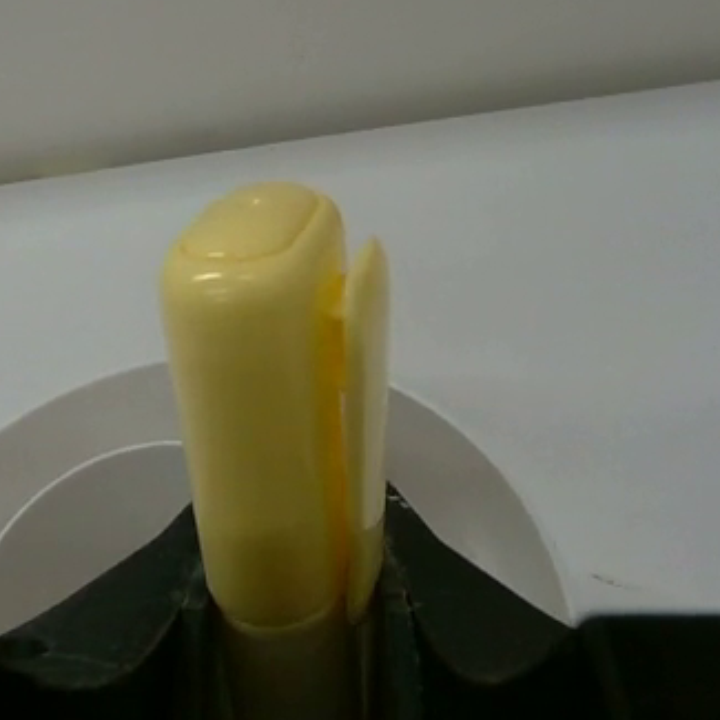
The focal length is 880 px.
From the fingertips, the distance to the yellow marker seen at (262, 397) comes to 0.067 metres.
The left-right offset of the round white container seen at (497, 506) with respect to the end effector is 0.042 metres right.
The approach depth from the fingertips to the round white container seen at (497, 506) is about 0.017 metres.
